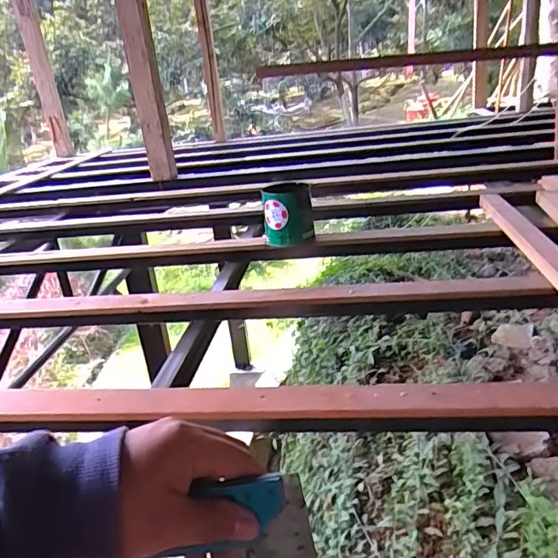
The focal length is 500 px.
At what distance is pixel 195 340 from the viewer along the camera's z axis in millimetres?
1500

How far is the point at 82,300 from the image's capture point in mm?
1586

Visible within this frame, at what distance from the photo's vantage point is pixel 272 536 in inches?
11.77

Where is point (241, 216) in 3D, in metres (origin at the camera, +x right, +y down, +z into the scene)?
(-0.181, -0.303, 2.427)

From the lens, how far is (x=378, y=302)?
4.654ft

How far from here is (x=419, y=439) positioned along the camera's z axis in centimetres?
221.8

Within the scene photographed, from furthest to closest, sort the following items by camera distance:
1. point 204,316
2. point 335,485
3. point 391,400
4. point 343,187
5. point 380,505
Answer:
point 343,187 → point 335,485 → point 380,505 → point 204,316 → point 391,400

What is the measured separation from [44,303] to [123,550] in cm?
147.8

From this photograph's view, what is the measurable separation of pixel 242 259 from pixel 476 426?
1.210m

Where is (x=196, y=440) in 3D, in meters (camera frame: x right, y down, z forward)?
(-0.049, 0.095, 0.296)

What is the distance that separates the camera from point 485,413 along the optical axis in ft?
3.006

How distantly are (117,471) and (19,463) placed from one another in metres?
0.051

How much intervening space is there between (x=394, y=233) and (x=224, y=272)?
0.650 m

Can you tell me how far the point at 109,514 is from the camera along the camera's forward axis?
0.261 m

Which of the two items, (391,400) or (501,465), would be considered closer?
(391,400)

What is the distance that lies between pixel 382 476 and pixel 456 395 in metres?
1.388

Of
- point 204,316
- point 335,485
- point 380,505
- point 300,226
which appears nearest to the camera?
point 204,316

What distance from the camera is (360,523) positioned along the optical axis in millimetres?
2037

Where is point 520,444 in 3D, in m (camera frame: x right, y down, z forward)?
(1.031, 0.705, 2.134)

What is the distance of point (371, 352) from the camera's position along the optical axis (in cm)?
291.8

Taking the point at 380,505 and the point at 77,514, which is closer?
the point at 77,514

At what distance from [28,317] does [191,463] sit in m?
1.515
